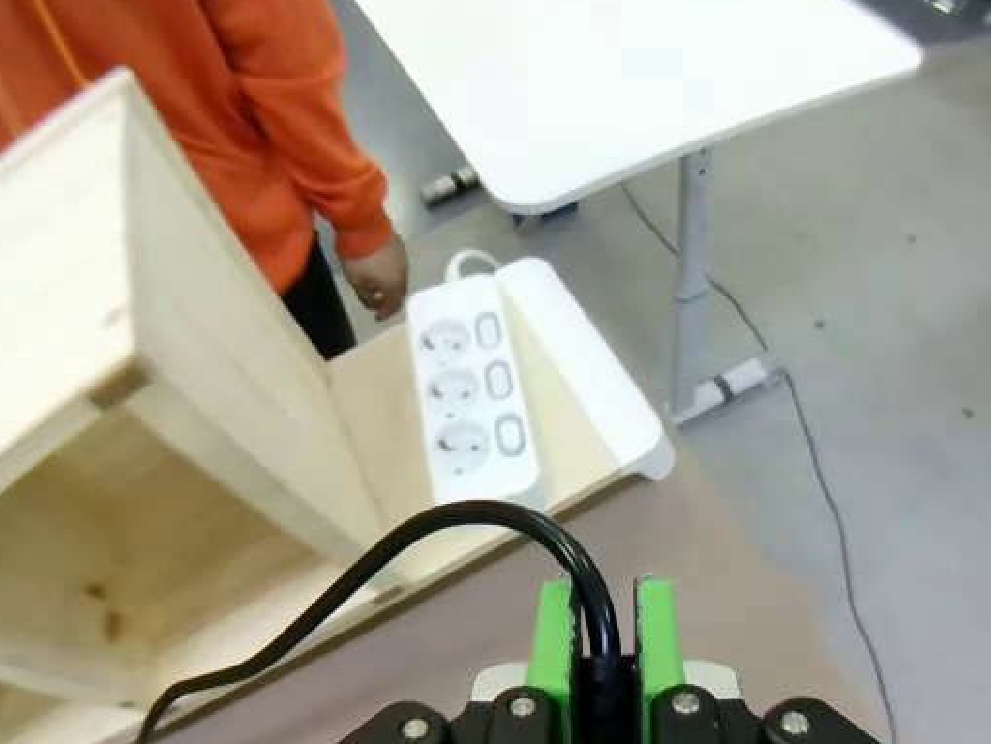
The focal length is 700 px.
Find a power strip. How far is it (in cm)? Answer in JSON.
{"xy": [479, 398], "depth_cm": 45.5}
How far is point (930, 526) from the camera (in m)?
1.369
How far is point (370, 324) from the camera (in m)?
1.693
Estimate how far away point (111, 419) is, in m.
0.410
